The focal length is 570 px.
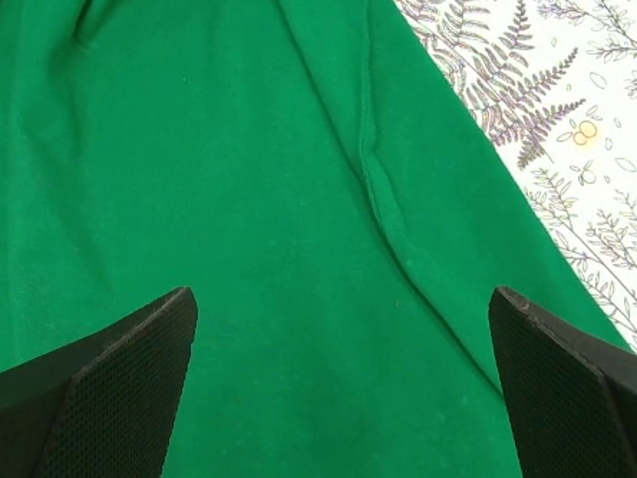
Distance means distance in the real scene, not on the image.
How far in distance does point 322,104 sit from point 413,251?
8.7 cm

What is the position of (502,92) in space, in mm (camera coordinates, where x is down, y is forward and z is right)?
(-73, 274, 92)

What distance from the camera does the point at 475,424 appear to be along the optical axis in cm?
24.3

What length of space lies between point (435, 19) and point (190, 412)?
8.93 inches

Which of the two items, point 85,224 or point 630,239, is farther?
point 85,224

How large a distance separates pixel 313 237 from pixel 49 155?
0.136m

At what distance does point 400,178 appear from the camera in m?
0.264

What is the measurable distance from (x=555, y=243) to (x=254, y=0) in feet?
0.642

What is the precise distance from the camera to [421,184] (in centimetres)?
26.2

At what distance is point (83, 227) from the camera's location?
0.275 metres

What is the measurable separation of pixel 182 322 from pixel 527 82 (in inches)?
8.44

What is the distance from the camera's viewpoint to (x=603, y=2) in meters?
0.278

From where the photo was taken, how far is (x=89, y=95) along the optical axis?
0.294 metres

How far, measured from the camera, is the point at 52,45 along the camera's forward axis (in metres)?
0.291

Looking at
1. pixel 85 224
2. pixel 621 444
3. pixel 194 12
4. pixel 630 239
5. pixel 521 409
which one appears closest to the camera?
pixel 621 444

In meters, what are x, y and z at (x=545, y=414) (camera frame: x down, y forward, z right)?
(0.035, 0.109, 0.045)

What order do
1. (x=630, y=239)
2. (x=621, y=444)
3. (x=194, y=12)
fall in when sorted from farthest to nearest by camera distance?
1. (x=194, y=12)
2. (x=630, y=239)
3. (x=621, y=444)

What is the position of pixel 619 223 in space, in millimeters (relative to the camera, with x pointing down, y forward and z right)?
(-7, 255, 140)

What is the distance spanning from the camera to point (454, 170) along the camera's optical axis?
26.2cm

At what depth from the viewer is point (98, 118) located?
291 millimetres

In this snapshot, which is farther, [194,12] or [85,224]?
[194,12]

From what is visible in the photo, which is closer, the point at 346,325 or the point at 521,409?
the point at 521,409

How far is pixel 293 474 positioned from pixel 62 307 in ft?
0.421
